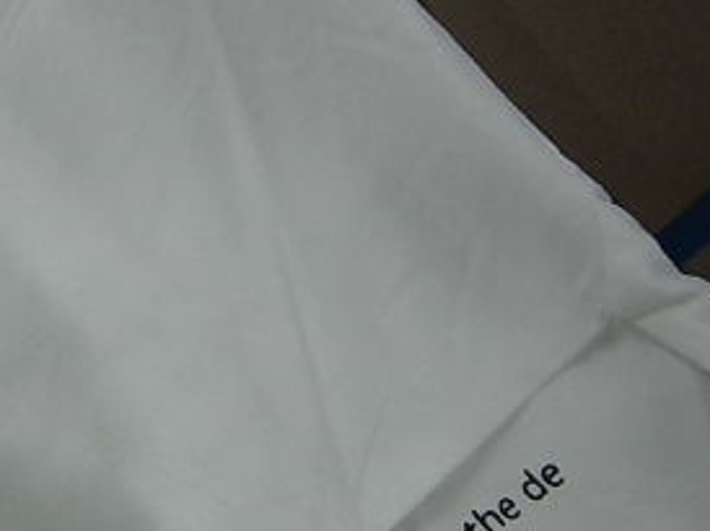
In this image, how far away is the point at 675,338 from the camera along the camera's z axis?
0.31 meters

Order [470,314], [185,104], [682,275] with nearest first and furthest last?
1. [682,275]
2. [470,314]
3. [185,104]

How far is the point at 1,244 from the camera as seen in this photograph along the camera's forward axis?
408mm

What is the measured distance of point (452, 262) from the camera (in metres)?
0.33

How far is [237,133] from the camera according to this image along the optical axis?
357 mm

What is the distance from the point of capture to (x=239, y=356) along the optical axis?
37.1cm

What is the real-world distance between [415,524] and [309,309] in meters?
0.07

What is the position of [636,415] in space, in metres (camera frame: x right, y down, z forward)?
(0.073, 0.039, 0.322)

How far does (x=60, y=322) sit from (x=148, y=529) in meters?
0.07

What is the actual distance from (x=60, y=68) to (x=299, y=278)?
10.8cm

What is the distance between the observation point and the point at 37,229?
0.40 meters

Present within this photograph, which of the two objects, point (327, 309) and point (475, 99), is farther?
point (327, 309)

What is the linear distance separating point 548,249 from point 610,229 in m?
0.02

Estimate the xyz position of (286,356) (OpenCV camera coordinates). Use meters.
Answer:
(-0.021, 0.027, 0.363)

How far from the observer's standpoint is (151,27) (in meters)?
0.36

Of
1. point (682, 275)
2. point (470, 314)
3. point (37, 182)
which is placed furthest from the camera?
point (37, 182)

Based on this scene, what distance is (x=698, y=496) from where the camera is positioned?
12.63 inches

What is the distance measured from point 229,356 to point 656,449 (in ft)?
0.42

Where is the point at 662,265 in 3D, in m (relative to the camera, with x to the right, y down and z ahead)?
(0.077, 0.000, 0.308)

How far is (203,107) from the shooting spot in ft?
1.19

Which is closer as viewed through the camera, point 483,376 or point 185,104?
point 483,376

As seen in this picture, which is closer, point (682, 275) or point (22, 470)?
point (682, 275)

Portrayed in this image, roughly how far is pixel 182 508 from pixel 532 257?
0.485ft
